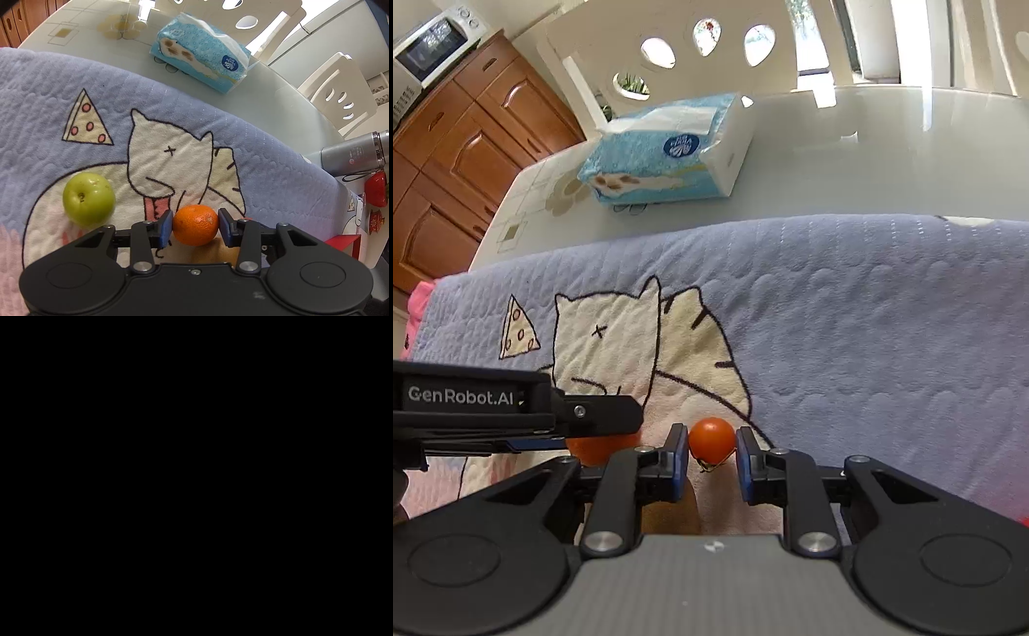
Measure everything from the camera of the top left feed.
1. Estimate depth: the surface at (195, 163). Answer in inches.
Roughly 7.4in from the viewpoint.
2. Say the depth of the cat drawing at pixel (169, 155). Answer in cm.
17.8cm or so.
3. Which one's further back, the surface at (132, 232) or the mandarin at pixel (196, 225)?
That would be the mandarin at pixel (196, 225).
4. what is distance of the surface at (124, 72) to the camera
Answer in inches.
It's roughly 6.5in from the lens.
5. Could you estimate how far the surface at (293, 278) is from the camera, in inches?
It's 1.9in away.
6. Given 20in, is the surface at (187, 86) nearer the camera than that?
Yes
